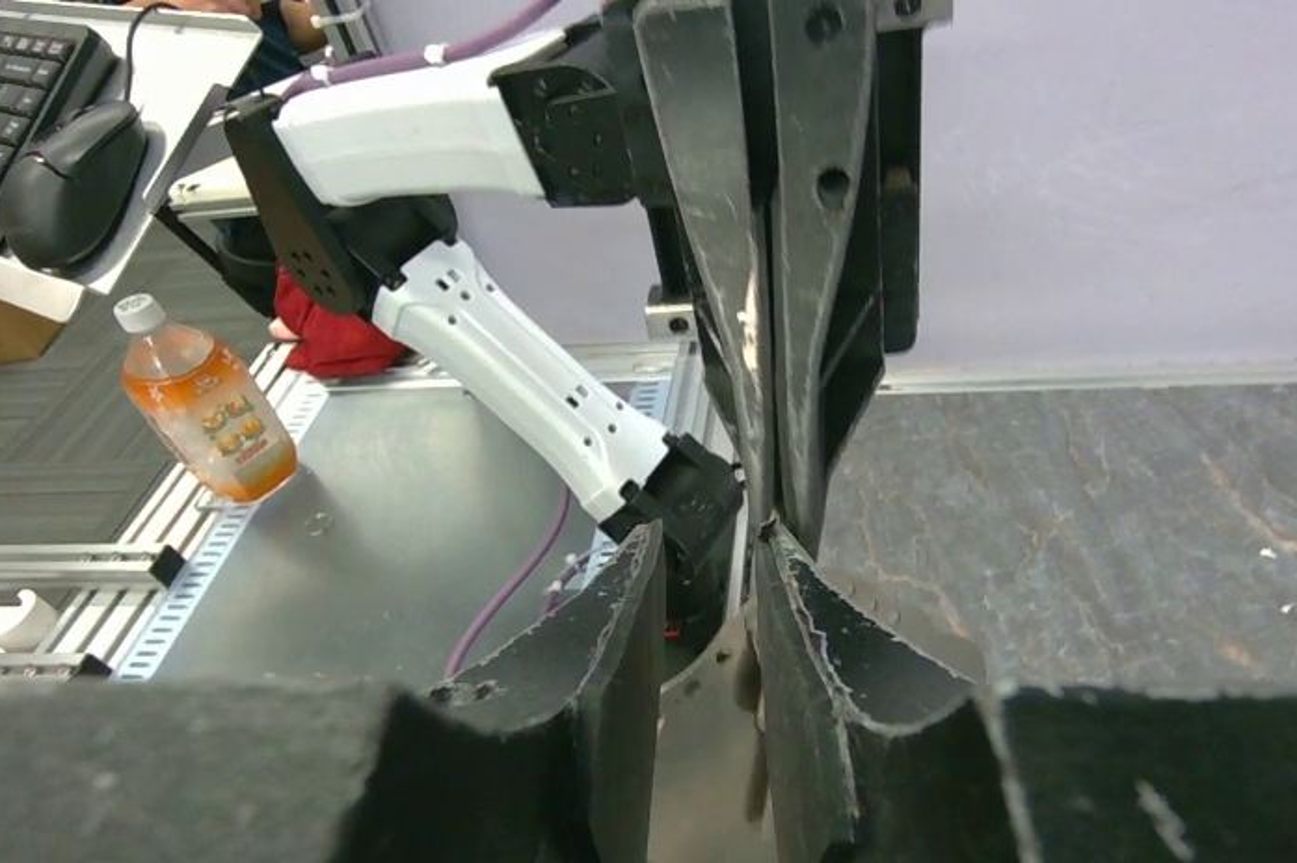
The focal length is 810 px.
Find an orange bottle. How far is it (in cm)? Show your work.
Position in the image: (198, 398)
Opposite edges: (124, 300), (272, 489)
Apparent size = sqrt((272 - 124)^2 + (489 - 300)^2) = 240 px
Physical size ≈ 19.8 cm
Depth = focal length * physical size / apparent size = 810 * 19.8 / 240 = 66.8 cm
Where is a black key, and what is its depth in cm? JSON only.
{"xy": [17, 69], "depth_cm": 47.2}
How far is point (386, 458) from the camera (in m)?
0.771
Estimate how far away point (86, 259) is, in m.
0.428
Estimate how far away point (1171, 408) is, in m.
0.691
